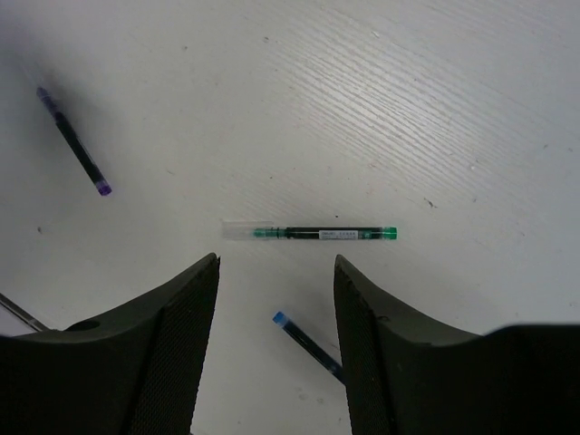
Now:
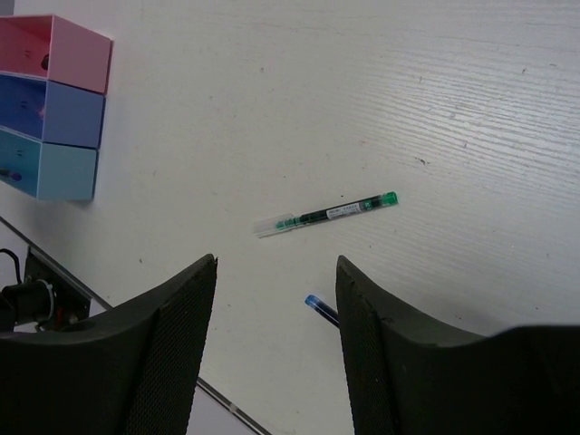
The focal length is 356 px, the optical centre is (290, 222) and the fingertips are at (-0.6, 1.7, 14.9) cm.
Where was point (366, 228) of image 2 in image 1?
[355, 255]
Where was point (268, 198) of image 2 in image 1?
[247, 198]
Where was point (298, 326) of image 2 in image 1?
[259, 342]
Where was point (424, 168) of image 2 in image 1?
[430, 211]
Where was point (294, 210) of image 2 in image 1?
[278, 219]
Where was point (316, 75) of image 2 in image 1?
[335, 72]
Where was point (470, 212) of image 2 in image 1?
[463, 264]
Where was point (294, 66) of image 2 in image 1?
[310, 51]
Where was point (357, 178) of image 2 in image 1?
[358, 203]
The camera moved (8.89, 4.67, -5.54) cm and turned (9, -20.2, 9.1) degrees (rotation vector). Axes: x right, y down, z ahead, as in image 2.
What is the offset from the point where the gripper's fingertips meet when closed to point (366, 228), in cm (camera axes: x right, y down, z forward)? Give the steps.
In image 1: (355, 255)
Lens distortion: small
With the camera's turn undone = (355, 255) rotated by (-9, 20.2, -9.1) degrees = (514, 298)
Disparity in x = 514 - 366 = 148 px
Pixels from centre = 514 - 290 = 224 px
Depth = (focal length * move right - pixels from centre * move ahead) / disparity = (356 * 8.89 - 224 * (-5.54)) / 148 = (3164.84 - (-1240.96)) / 148 = 4405.8 / 148 = 29.8 cm
Right of the camera = (x - centre x) * depth / focal length = (366 - 290) * 29.8 / 356 = 6.4 cm
Down from the camera = (y - centre y) * depth / focal length = (228 - 222) * 29.8 / 356 = 0.5 cm
From the fingertips = (right, down, depth) - fingertips = (6.4, 0.5, 29.8) - (-0.6, 1.7, 14.9) = (7.0, -1.2, 14.9) cm
If I closed now, would that point be between the fingertips? no
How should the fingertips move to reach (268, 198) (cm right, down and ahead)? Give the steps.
In image 1: (247, 198)
Lens distortion: small
With the camera's turn undone = (247, 198) rotated by (-9, 20.2, -9.1) degrees = (375, 252)
Disparity in x = 375 - 268 = 107 px
Pixels from centre = 375 - 290 = 85 px
Depth = (focal length * move right - pixels from centre * move ahead) / disparity = (356 * 8.89 - 85 * (-5.54)) / 107 = (3164.84 - (-470.9)) / 107 = 3635.74 / 107 = 34.0 cm
Right of the camera = (x - centre x) * depth / focal length = (268 - 290) * 34.0 / 356 = -2.1 cm
Down from the camera = (y - centre y) * depth / focal length = (198 - 222) * 34.0 / 356 = -2.3 cm
From the fingertips = (right, down, depth) - fingertips = (-2.1, -2.3, 34.0) - (-0.6, 1.7, 14.9) = (-1.5, -4.0, 19.1) cm
If I closed now, would that point be between the fingertips? no
